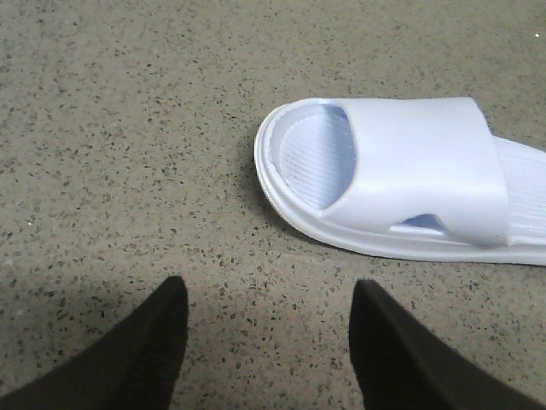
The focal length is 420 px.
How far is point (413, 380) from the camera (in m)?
0.075
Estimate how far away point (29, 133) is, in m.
0.214
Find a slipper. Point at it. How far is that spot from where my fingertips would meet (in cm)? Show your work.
Where the fingertips would meet: pixel (272, 307), depth ~ 11.6 cm
Slipper: pixel (391, 178), depth ~ 21.1 cm
Ahead = object depth - fingertip depth = 21.1 - 11.6 = 9.5 cm
Right of the fingertips ~ 5.9 cm
Down from the fingertips ~ -3.8 cm
Total distance = sqrt(ahead**2 + right**2 + down**2) = sqrt(9.5**2 + 5.9**2 + (-3.8)**2) = 11.8 cm
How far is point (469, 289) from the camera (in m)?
0.246
